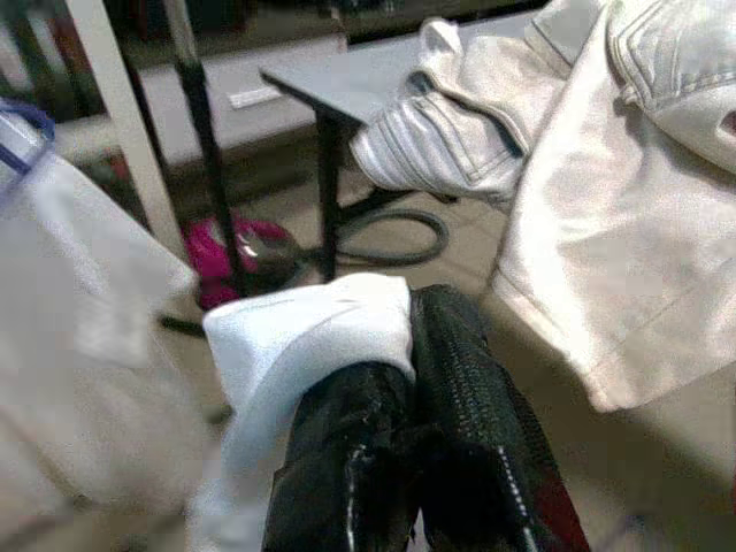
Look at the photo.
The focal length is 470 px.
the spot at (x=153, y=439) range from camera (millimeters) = 660
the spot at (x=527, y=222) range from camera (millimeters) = 306
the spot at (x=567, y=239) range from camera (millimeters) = 301
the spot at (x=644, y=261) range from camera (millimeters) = 285
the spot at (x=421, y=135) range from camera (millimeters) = 347
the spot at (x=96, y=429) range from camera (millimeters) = 626
